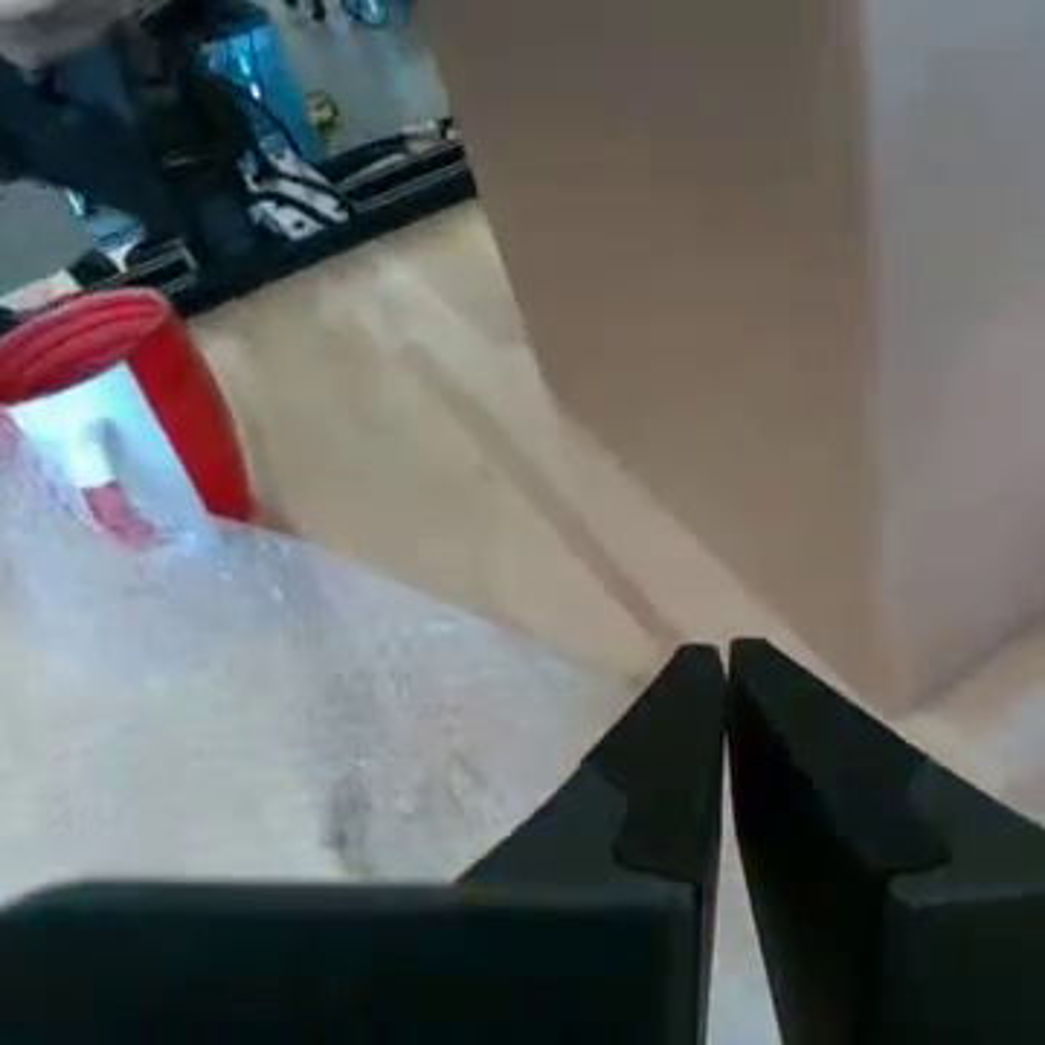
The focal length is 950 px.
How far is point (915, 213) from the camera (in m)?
0.191
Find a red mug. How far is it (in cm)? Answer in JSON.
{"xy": [91, 381], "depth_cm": 36.4}
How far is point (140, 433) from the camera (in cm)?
39.0
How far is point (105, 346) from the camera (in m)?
0.411
